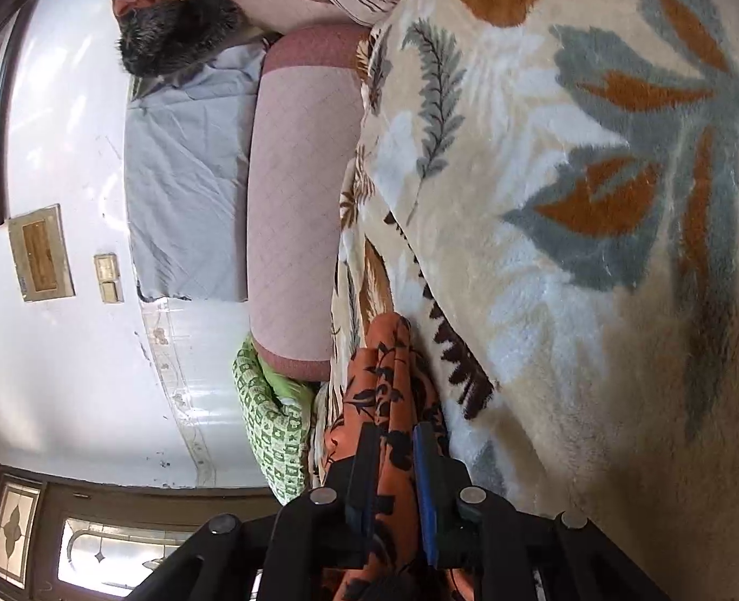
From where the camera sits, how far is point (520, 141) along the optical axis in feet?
0.446

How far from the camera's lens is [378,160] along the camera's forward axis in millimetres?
340

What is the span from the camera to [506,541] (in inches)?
2.12

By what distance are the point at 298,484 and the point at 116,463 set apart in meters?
1.205

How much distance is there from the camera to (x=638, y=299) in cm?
8.1

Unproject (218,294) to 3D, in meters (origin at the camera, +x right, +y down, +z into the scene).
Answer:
(-0.395, -0.024, 0.810)

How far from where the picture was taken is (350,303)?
497mm

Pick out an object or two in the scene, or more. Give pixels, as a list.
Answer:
- orange garment (384,372)

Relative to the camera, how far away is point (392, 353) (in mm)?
239

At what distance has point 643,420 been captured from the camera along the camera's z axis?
0.074m

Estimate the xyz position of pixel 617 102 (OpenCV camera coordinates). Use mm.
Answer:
(87, -77, 80)

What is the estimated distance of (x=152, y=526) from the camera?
39.90 inches

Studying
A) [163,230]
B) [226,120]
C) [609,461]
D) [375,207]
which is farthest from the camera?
[163,230]

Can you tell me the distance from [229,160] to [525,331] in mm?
717

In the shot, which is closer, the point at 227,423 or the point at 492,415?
the point at 492,415

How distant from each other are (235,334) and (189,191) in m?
0.521

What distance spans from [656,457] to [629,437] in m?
0.013
